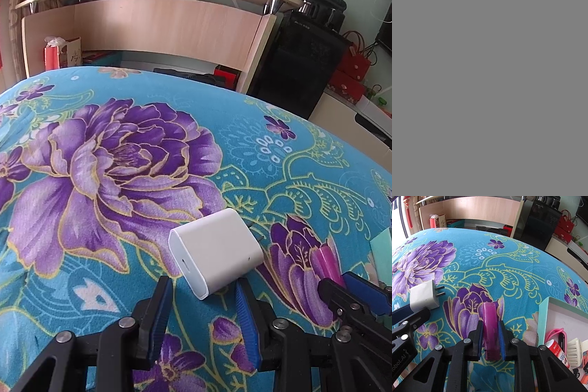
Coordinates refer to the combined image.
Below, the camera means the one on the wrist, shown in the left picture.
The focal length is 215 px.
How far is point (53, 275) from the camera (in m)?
0.106
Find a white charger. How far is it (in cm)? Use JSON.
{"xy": [215, 252], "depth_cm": 11.7}
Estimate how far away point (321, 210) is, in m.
0.189
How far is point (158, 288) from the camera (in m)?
0.103
